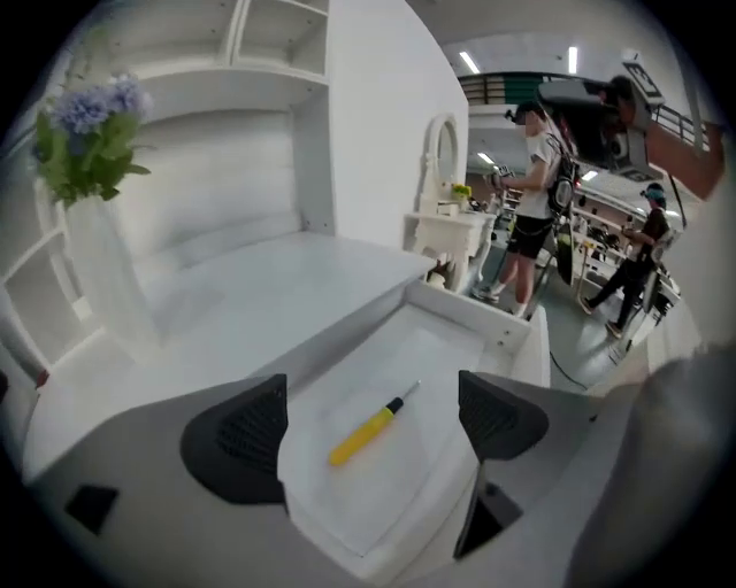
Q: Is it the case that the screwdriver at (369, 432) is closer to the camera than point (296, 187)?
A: Yes.
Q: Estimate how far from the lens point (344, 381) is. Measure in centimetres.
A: I'd say 24.8 centimetres.
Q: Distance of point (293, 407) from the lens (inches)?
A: 8.2 inches.
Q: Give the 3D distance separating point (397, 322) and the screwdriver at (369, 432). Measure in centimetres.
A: Best guess: 22.6 centimetres.
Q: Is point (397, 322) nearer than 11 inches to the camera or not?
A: No.
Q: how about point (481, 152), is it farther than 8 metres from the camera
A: No.
